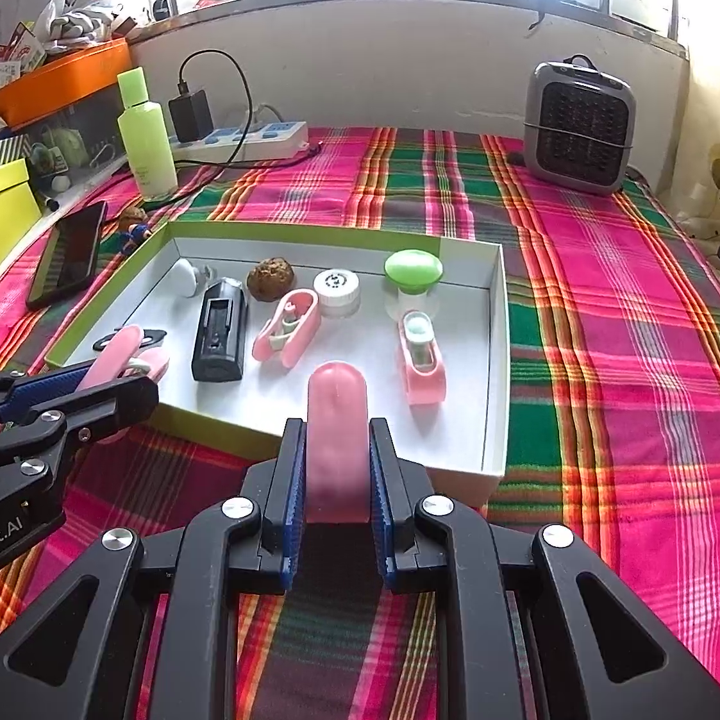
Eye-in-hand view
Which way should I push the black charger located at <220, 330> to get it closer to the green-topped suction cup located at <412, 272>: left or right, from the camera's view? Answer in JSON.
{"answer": "right"}

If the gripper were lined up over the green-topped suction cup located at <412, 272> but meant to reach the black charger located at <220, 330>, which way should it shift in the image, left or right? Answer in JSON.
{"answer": "left"}

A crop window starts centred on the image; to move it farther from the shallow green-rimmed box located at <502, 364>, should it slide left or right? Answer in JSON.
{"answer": "left"}

